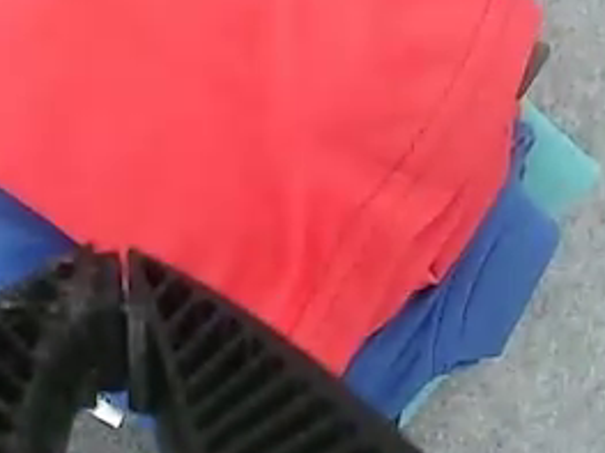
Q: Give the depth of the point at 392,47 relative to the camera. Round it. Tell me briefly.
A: Approximately 29 cm.
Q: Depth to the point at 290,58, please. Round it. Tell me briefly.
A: 28 cm or so.
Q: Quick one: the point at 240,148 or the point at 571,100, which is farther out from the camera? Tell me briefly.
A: That would be the point at 571,100.
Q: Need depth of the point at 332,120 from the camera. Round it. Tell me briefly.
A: Around 29 cm.
